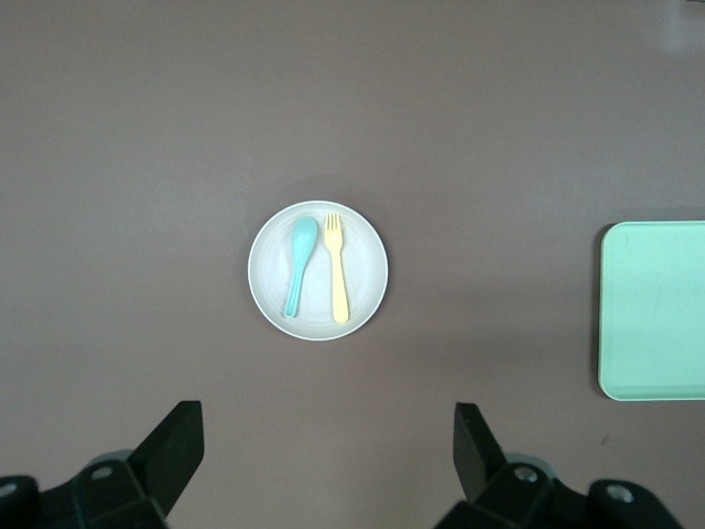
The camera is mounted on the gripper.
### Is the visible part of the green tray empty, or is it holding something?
The visible part of the green tray is empty.

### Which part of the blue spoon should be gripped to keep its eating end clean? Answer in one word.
Handle

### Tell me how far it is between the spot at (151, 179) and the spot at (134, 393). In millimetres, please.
324

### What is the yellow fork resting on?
A white plate

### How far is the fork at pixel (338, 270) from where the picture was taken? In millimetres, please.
622

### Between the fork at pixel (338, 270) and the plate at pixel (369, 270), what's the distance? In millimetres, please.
45

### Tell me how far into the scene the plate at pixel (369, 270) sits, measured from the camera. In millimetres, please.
629

